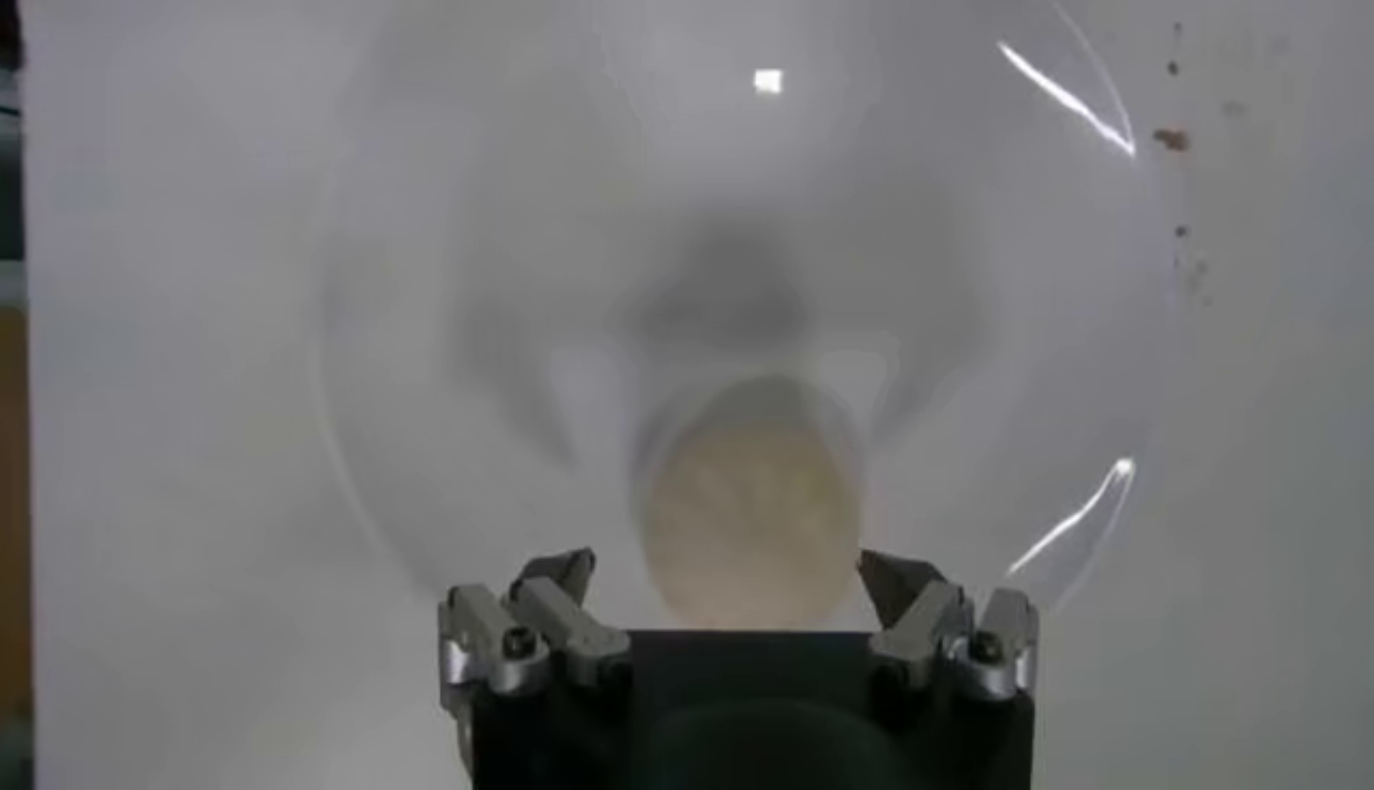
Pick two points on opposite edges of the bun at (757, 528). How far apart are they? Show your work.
Real size ≈ 8.4 cm
Edges: (642, 528), (857, 528)
Apparent size = 857 - 642 = 215 px
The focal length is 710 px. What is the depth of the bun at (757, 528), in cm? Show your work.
Distance from the camera = focal length · real size / apparent size = 710 · 8.4 / 215 = 27.7 cm
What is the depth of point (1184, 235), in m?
0.294
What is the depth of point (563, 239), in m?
0.265
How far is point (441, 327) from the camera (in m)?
0.261
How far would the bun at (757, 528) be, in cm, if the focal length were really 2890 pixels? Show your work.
Distance from the camera = focal length · real size / apparent size = 2890 · 8.4 / 215 = 112.9 cm
